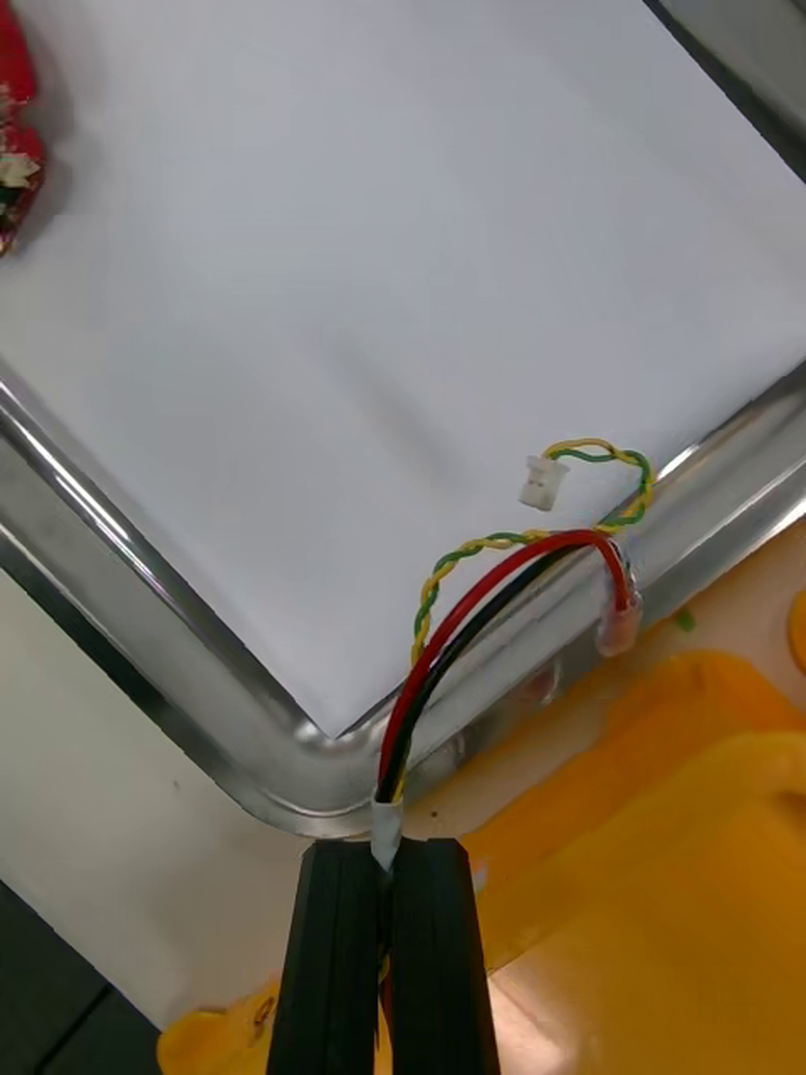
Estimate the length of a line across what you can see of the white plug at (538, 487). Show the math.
Physical span ≈ 1.6 cm
Edges: (531, 507), (550, 458)
Span in the image = √((550 - 531)² + (507 - 458)²) = 53 px
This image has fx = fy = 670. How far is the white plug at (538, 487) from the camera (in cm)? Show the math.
Distance from the camera = focal length · physical span / span in the image = 670 · 1.6 / 53 = 20.2 cm
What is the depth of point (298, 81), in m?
0.186
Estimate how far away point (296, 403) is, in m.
0.208
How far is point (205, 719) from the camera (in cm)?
21.0
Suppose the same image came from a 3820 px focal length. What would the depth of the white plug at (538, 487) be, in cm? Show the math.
Distance from the camera = focal length · physical span / span in the image = 3820 · 1.6 / 53 = 115.3 cm
